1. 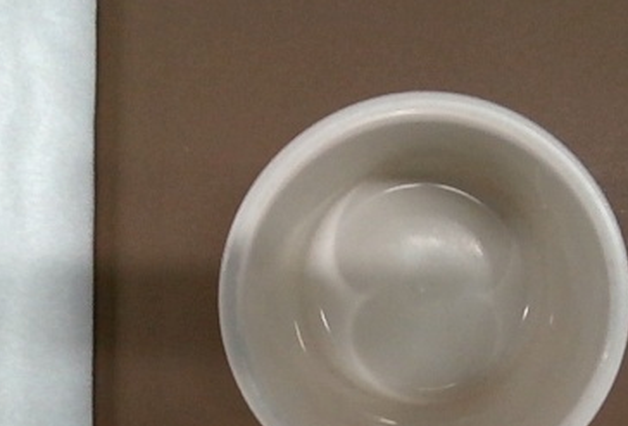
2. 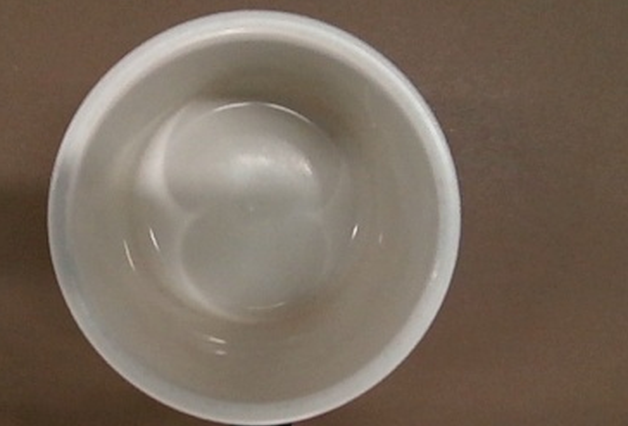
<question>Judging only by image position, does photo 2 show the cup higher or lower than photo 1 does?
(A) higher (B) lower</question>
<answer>A</answer>
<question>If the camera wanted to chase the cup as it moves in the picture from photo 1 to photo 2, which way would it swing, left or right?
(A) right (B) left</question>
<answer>B</answer>
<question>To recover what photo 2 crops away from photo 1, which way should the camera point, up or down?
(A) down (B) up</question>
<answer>B</answer>
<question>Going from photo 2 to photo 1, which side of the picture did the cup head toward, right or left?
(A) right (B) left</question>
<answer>A</answer>
